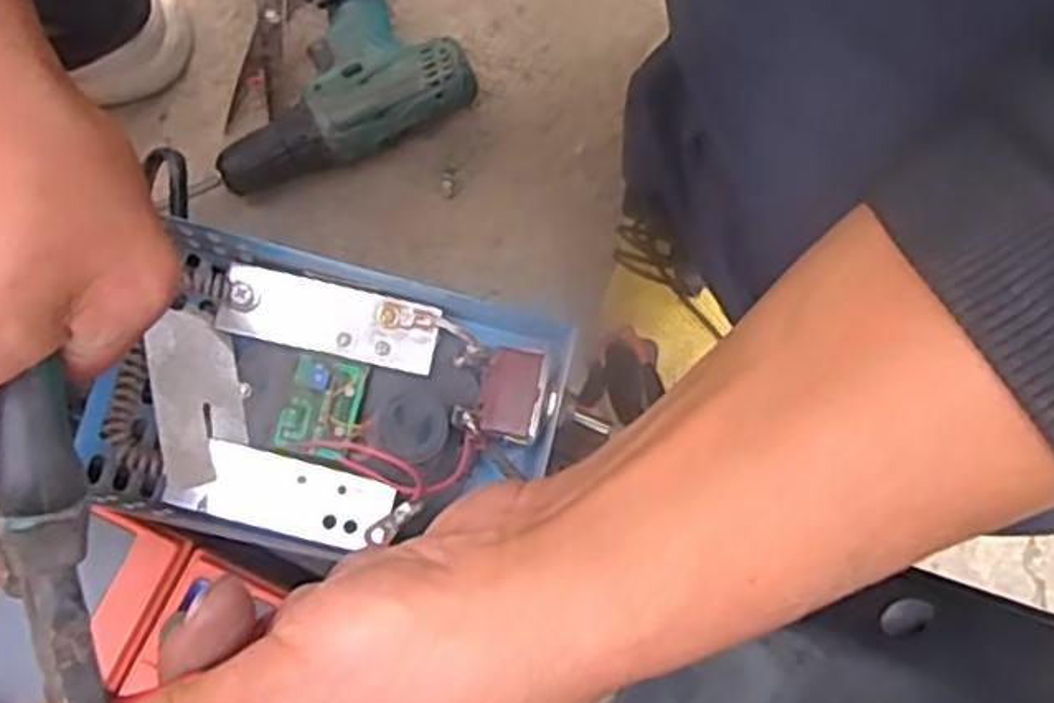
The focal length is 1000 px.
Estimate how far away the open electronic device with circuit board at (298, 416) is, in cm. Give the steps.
Endpoints: (124, 359), (543, 472)
Actual span: about 14.8 cm
Span in pixels = sqrt((543 - 124)^2 + (472 - 359)^2) = 434 px
Depth = focal length * actual span / span in pixels = 1000 * 14.8 / 434 = 34.1 cm
